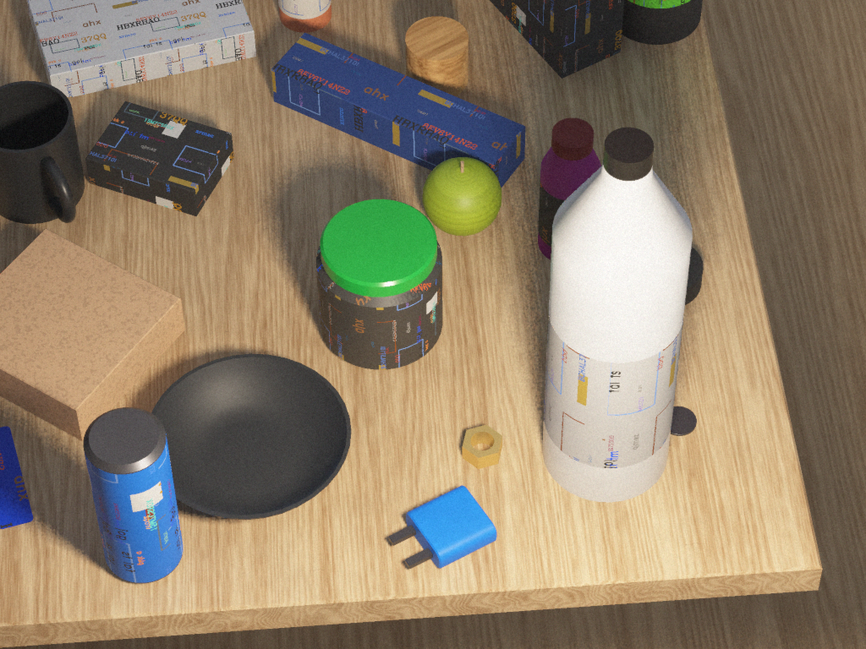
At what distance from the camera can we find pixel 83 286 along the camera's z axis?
1.770 meters

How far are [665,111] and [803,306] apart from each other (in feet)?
2.674

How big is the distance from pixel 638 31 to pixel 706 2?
1.063 m

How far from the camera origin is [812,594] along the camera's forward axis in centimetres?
246.0

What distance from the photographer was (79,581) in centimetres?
165.4

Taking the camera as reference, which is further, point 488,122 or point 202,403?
point 488,122

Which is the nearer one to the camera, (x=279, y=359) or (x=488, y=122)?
(x=279, y=359)

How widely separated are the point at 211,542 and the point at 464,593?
177 mm

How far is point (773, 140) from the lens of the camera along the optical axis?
112.50 inches

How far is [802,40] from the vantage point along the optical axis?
9.721 ft

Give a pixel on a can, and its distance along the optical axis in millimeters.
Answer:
(134,494), 1569 millimeters

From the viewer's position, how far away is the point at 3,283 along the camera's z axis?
177.3cm

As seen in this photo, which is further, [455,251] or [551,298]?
[455,251]

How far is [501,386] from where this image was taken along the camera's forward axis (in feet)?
5.764

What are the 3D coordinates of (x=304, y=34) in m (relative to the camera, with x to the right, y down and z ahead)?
(-0.102, -0.229, 1.934)

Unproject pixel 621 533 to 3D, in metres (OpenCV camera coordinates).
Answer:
(0.129, 0.143, 1.675)

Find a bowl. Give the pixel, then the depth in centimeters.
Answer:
(253, 435), 172.6 centimeters

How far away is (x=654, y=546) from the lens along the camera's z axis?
1.669 metres

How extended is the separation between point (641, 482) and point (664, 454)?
0.025m
